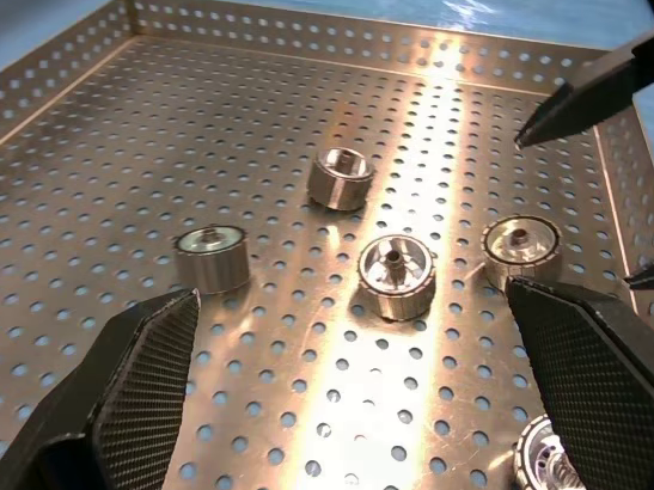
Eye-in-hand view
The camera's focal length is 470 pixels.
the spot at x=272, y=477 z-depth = 0.18 m
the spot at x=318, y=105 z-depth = 0.35 m
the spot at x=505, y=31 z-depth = 0.44 m
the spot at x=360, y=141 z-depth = 0.32 m
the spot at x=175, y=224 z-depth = 0.26 m
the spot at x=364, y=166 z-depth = 0.27 m
